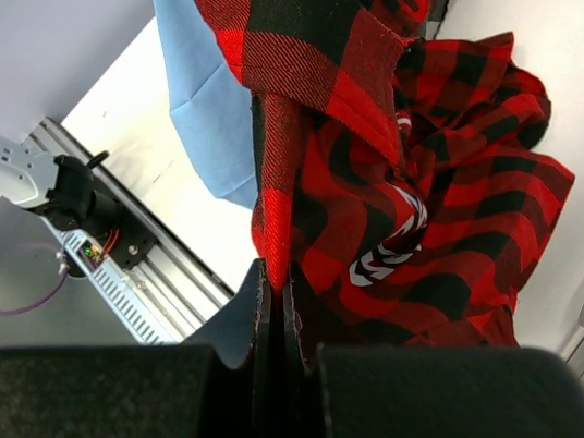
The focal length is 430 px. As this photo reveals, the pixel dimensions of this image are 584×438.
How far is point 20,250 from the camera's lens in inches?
28.18

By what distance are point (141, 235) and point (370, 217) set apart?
19.49 inches

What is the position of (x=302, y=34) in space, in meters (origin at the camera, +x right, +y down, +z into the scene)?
(0.003, -0.058, 0.132)

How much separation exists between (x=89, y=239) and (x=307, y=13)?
636 millimetres

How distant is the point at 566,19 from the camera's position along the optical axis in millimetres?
533

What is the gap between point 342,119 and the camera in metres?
0.144

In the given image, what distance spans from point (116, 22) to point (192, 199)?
1.448 ft

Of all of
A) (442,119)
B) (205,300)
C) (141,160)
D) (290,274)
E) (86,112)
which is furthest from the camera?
(86,112)

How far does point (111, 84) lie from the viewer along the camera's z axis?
78.0 centimetres

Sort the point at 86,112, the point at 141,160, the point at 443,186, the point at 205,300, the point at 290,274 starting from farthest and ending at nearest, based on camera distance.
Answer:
1. the point at 86,112
2. the point at 141,160
3. the point at 205,300
4. the point at 443,186
5. the point at 290,274

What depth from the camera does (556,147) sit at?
48.7cm

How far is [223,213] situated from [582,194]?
0.435 metres

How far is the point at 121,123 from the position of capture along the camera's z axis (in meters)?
0.735

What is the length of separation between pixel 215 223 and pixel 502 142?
37.8 cm

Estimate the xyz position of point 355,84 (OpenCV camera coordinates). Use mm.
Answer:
(22, -47, 147)

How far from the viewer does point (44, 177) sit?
510 millimetres

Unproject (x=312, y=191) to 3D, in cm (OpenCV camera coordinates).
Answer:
(0.8, -1.1, 17.1)

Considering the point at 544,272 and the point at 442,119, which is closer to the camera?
the point at 544,272

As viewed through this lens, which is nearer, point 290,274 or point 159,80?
point 290,274

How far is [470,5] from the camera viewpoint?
1.917 feet

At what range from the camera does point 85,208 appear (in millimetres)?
569

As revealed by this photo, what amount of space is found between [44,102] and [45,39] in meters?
0.121

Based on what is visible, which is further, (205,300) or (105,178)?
(105,178)
